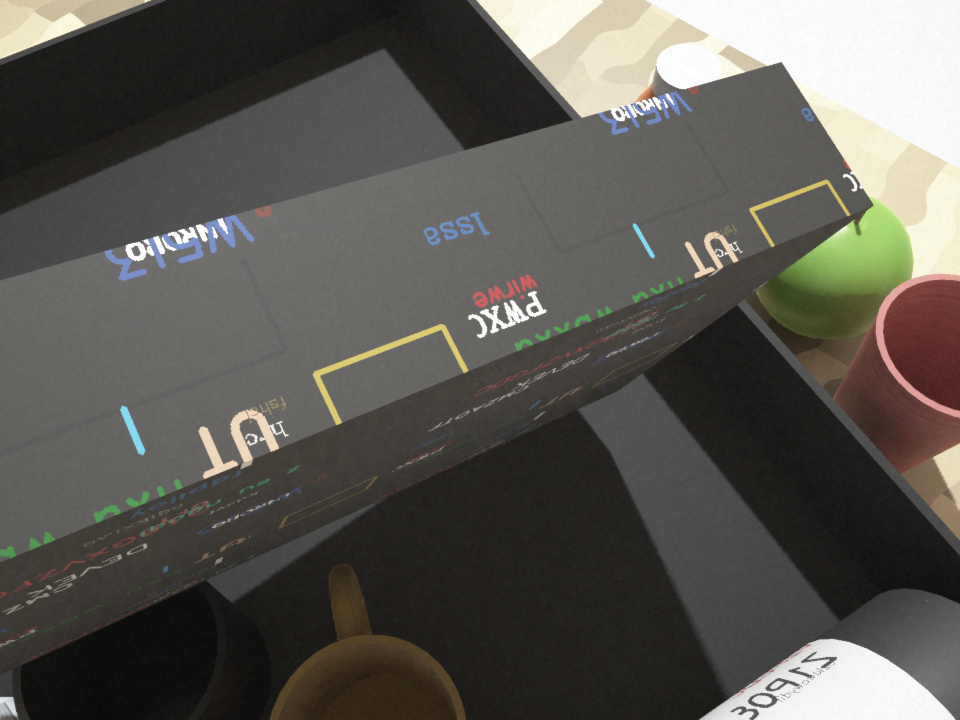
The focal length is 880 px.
Depth of pixel column 715, row 70 from the viewer? Roughly is fine. Tell me briefly.
The depth at pixel column 715, row 70 is 41 centimeters.
Depth of the mug at column 366, row 671 from the viewer? Roughly is fine. Answer in a sentence.
The depth at the mug at column 366, row 671 is 37 centimeters.
Depth of the cup at column 920, row 361 from the viewer? Roughly is fine. Answer in a sentence.
The depth at the cup at column 920, row 361 is 42 centimeters.
